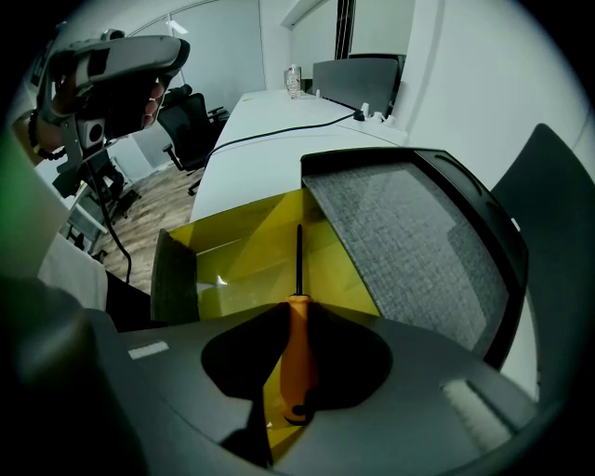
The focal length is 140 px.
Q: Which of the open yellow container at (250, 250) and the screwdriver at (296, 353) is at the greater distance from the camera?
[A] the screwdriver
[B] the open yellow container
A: [B] the open yellow container
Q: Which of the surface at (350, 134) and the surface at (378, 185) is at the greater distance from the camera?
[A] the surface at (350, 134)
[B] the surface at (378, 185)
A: [A] the surface at (350, 134)
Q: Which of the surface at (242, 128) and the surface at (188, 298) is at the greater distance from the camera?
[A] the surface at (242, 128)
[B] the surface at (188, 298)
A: [A] the surface at (242, 128)
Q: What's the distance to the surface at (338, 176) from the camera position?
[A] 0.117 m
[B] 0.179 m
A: [A] 0.117 m
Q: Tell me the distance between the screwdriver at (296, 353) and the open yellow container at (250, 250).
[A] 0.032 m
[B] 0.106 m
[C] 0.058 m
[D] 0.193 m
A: [B] 0.106 m
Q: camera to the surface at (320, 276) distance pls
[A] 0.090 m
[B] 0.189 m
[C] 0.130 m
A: [C] 0.130 m
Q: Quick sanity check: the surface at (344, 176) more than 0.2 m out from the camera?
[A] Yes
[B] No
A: [B] No
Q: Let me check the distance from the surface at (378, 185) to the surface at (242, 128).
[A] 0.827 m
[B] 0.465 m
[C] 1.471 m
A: [B] 0.465 m
